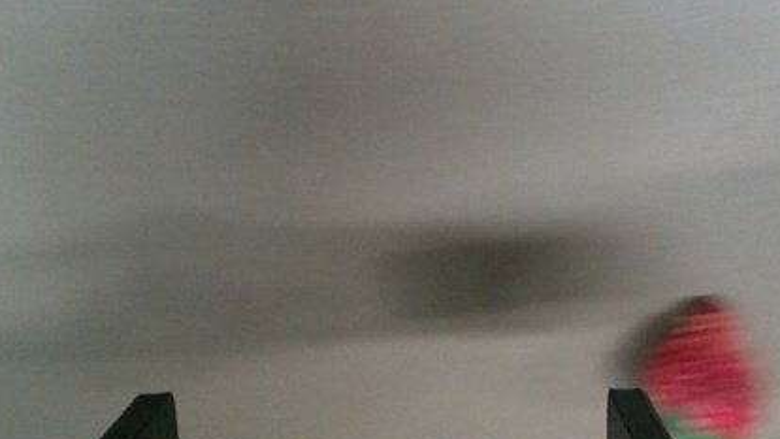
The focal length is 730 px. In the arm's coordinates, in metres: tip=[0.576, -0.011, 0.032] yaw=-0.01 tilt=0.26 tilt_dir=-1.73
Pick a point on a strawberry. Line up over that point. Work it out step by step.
Strawberry: at (698, 373)
Spot straight below the gripper: (406, 306)
Offset right in the image ~ 0.073 m
Offset up in the image ~ -0.005 m
Image right, in the arm's axes = (cos(yaw), sin(yaw)) = (cos(-0.01), sin(-0.01)) = (1.000, -0.010)
Image up, in the arm's axes = (-sin(yaw), cos(yaw)) = (0.010, 1.000)
Move = offset right * image right + offset up * image up = 0.073 * (1.000, -0.010) + (-0.005) * (0.010, 1.000) = (0.073, -0.006) m
Goal = tip + move = (0.576, -0.011) + (0.073, -0.006) = (0.649, -0.017) m
Distance to move = sqrt(0.073**2 + (-0.006)**2) = 0.073 m
Already lined up (within 0.02 m)? 0.073 >= 0.02, so no
